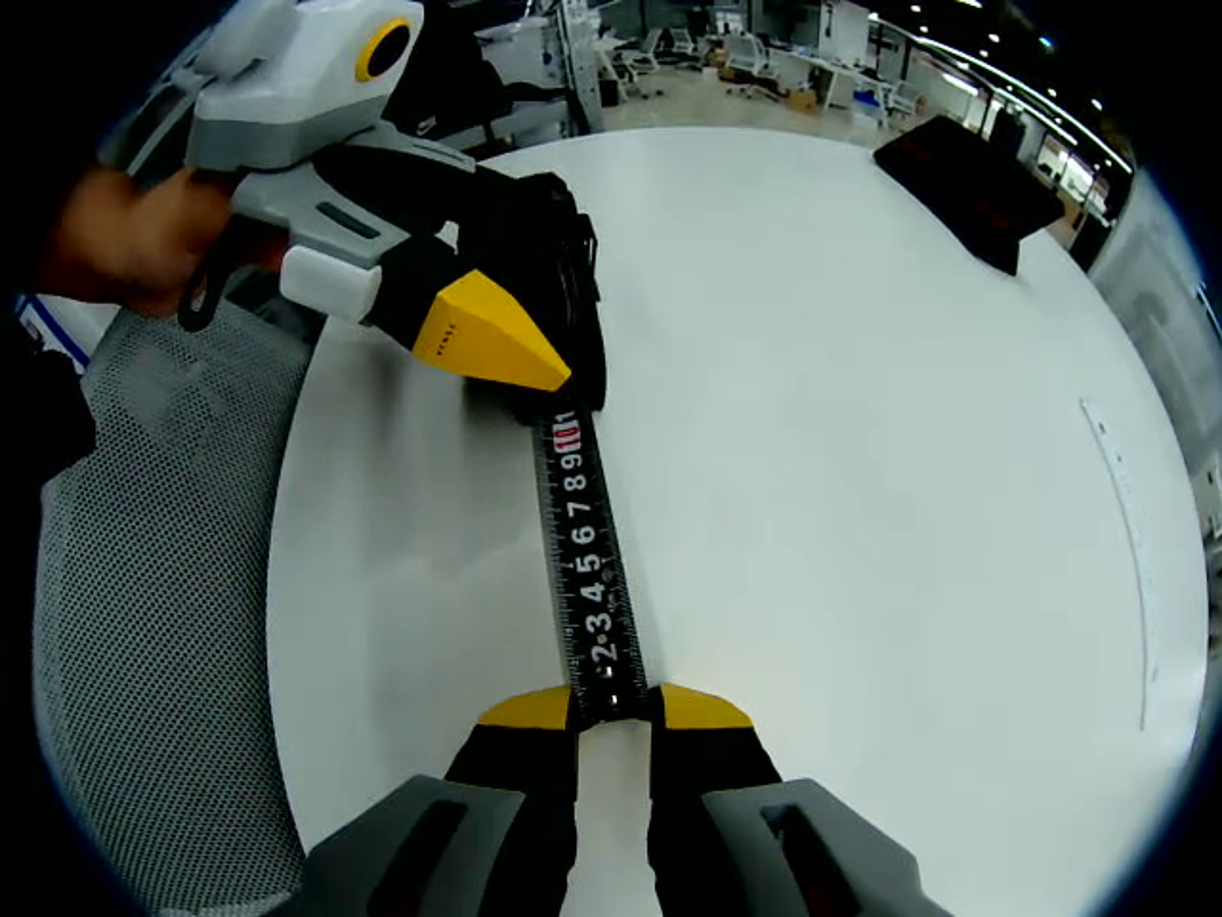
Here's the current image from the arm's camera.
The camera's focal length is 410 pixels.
How wide must the gripper open to fit around the narrow black numbered blade?
2 cm

Estimate the distance from the camera to the narrow black numbered blade.
A. 11 cm B. 24 cm
A. 11 cm

